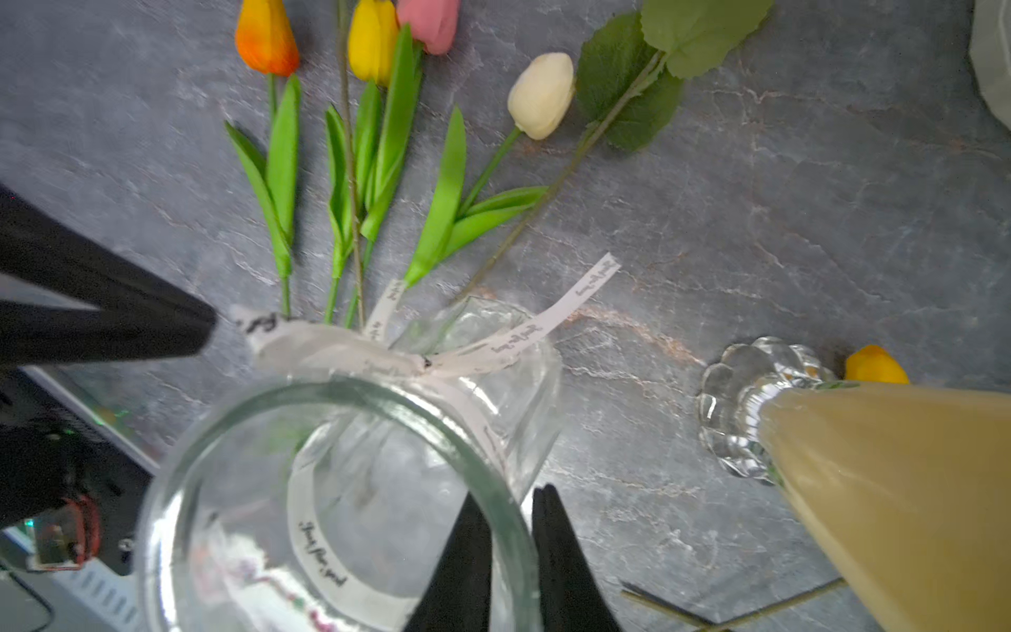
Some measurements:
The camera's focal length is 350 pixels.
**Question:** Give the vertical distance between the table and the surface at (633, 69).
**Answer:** 0.9 inches

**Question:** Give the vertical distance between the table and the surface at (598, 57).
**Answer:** 1.2 inches

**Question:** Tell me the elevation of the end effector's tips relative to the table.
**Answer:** 6.3 inches

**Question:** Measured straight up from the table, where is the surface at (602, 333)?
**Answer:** 0.0 inches

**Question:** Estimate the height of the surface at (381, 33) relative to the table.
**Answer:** 1.3 inches

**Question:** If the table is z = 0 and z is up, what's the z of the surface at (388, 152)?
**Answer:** 0.7 inches

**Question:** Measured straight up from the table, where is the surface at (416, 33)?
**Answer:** 1.1 inches

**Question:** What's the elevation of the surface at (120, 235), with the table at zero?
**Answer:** 0.0 inches

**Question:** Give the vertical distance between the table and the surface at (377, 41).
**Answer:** 1.3 inches

